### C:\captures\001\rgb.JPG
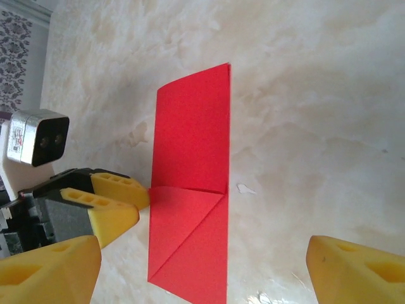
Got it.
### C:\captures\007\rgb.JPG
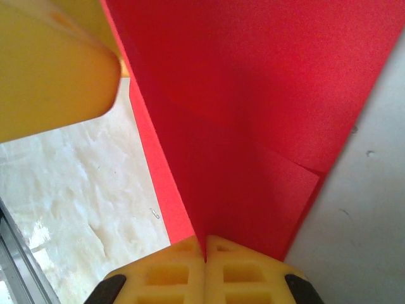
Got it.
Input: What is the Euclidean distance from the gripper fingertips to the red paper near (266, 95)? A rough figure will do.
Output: 6 centimetres.
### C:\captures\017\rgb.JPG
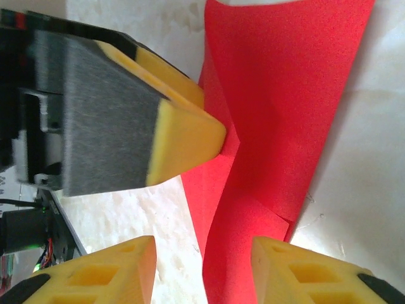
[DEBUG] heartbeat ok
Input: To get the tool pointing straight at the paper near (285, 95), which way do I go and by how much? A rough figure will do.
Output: 4 centimetres right and 5 centimetres up in the gripper's own frame.
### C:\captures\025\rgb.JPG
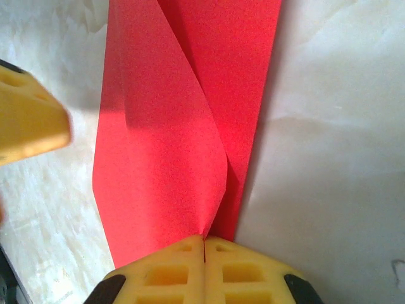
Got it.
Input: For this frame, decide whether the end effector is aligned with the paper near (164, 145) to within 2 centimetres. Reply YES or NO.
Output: NO
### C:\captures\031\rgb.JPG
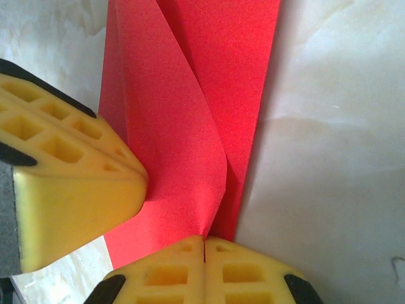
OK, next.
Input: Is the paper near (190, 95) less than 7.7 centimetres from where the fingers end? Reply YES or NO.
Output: YES
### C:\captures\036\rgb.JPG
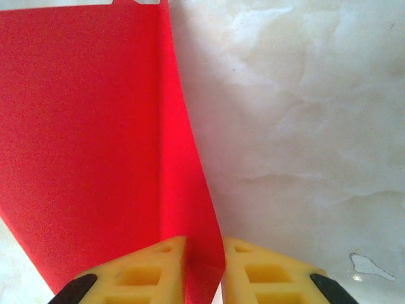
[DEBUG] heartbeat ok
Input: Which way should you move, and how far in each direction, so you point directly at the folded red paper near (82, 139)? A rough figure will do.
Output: Translate 5 centimetres left and 4 centimetres up.
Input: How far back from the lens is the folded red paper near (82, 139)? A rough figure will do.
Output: Approximately 10 centimetres.
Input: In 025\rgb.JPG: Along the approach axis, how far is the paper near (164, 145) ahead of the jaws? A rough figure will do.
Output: Something like 2 centimetres.
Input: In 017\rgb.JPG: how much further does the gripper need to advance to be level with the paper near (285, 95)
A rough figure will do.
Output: Approx. 6 centimetres.
